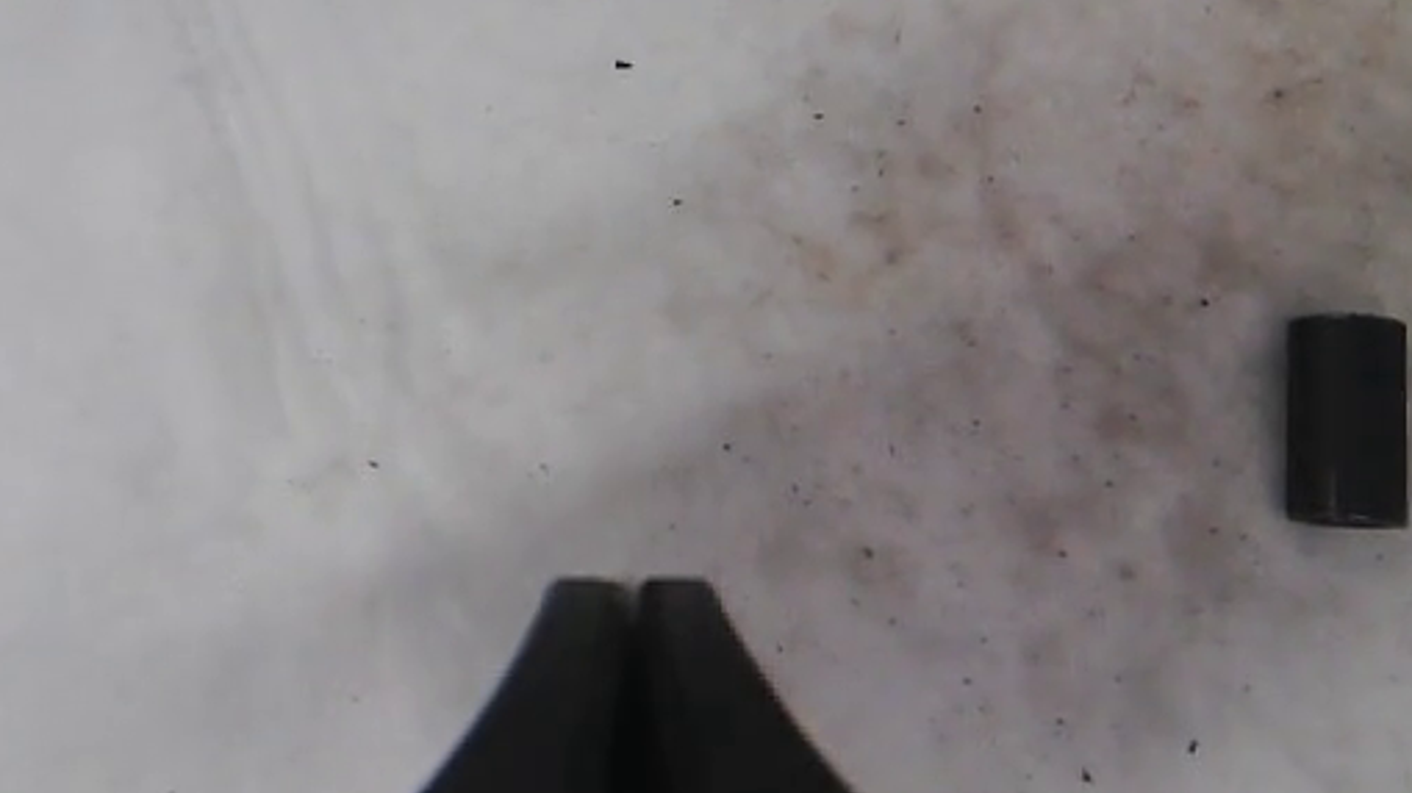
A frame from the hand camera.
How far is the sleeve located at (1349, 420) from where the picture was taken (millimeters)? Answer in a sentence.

In this image, the depth of the sleeve located at (1349, 420) is roughly 224 mm.

